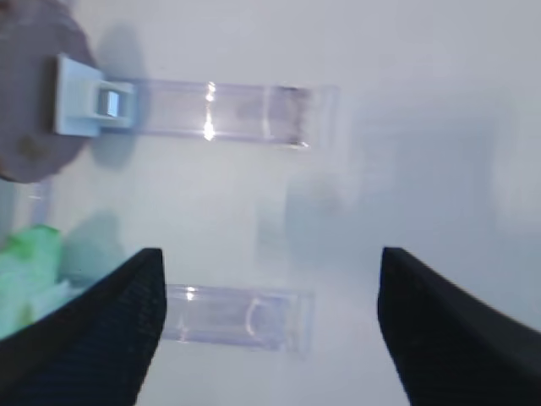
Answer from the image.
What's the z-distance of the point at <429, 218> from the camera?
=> 23.6 centimetres
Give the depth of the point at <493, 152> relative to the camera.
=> 23.1 centimetres
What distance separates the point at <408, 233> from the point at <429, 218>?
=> 1.4 centimetres
